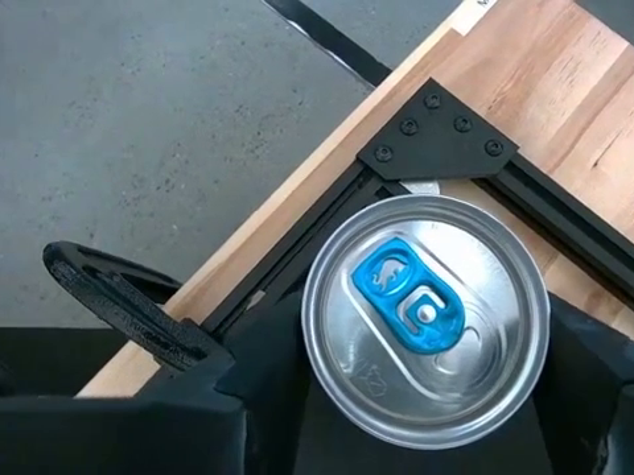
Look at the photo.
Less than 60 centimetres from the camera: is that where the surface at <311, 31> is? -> No.
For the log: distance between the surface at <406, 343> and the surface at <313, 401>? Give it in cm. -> It's about 14 centimetres.
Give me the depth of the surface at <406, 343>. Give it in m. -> Roughly 0.09 metres.
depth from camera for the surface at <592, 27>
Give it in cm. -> Somewhere near 25 centimetres.
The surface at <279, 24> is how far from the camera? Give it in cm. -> Roughly 117 centimetres.
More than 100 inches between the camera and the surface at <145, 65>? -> No.
